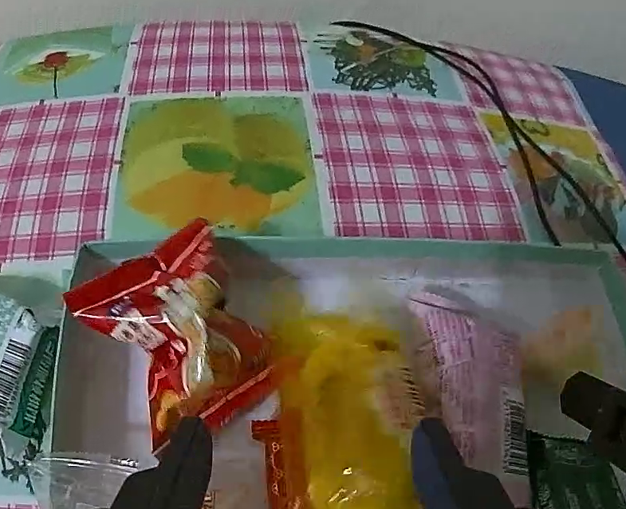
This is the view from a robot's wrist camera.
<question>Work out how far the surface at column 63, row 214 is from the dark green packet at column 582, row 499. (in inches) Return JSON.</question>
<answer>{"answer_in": 11}</answer>
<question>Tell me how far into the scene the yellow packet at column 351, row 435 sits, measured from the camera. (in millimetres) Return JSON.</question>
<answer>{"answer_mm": 145}</answer>
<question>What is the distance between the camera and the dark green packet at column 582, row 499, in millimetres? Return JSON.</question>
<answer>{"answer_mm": 162}</answer>
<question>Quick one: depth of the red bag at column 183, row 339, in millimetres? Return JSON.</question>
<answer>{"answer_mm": 174}</answer>
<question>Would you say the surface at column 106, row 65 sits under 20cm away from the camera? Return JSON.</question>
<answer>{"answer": false}</answer>
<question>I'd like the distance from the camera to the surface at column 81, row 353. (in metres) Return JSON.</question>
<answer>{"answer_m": 0.19}</answer>
